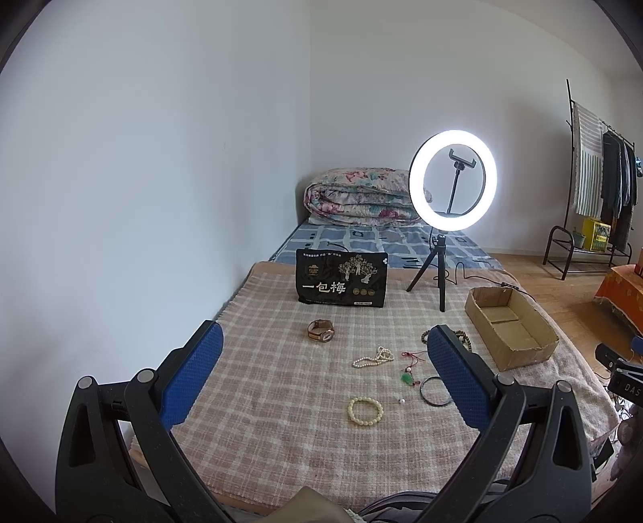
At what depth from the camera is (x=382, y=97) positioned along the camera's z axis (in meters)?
1.531

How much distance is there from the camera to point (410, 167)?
510 millimetres

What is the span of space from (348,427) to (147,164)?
557 mm

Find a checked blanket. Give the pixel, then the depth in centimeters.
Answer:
(261, 382), 40.6 centimeters

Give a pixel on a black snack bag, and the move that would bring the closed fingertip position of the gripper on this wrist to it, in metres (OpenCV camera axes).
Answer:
(342, 284), offset (0.052, 0.044, 0.510)

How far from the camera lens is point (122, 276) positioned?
1.001 feet

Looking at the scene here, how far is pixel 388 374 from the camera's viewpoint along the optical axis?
421 mm

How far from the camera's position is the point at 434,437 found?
27.8cm

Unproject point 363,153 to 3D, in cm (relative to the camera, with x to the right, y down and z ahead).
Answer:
(30.6, -74.2, 171.5)

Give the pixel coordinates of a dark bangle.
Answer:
[432, 390]

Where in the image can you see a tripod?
(441, 263)

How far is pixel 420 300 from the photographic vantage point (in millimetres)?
659

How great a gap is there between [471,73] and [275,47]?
158.5 cm

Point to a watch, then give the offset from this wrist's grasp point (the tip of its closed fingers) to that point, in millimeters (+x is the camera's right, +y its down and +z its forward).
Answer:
[320, 330], offset (-3, 142, 425)

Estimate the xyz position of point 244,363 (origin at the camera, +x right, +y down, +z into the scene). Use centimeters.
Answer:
(-15.5, 22.1, 44.7)

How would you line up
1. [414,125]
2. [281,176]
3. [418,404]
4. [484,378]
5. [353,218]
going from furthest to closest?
[414,125] > [353,218] > [281,176] > [418,404] > [484,378]

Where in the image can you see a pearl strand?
(373, 357)

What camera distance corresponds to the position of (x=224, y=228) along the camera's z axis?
25.29 inches

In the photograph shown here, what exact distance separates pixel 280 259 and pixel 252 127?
1.726 ft

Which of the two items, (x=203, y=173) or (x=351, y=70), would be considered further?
(x=351, y=70)

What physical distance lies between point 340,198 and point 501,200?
1.451 meters

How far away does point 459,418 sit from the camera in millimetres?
300

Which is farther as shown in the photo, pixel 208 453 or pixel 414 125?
pixel 414 125
